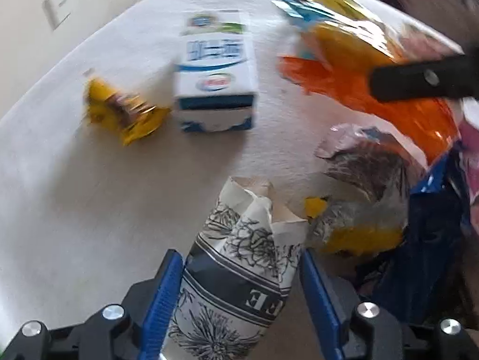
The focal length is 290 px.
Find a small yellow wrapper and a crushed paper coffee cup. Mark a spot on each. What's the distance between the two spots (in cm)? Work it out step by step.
Small yellow wrapper: at (124, 113), depth ≈ 17.2 cm
Crushed paper coffee cup: at (239, 264), depth ≈ 10.6 cm
Difference across the image ≈ 10.6 cm
Depth difference = 17.2 - 10.6 = 6.6 cm
Straight-line distance = √(difference across the image² + depth difference²) = √(10.6² + 6.6²) = 12.5 cm
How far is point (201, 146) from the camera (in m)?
0.20
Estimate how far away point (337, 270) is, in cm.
15.4
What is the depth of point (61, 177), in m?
0.18
